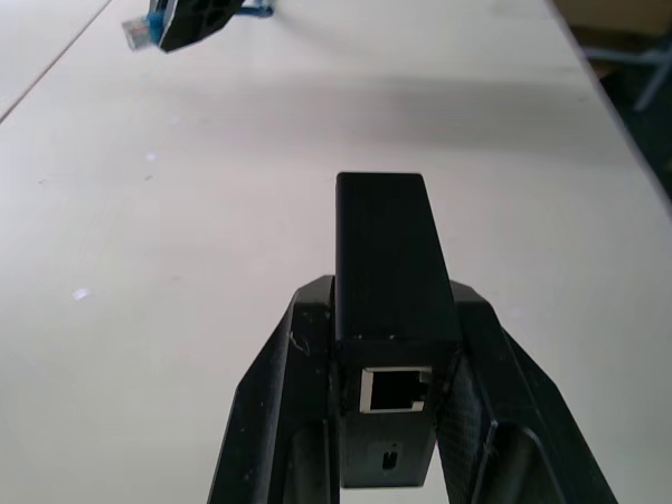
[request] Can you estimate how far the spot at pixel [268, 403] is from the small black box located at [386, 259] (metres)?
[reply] 0.031 m
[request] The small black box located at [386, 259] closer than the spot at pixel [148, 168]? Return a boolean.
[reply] true
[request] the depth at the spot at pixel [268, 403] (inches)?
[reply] 2.4 in
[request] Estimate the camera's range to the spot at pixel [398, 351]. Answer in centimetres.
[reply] 6.6 cm
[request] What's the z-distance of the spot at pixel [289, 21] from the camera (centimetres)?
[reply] 35.3 cm
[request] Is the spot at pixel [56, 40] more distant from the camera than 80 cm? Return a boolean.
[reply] false
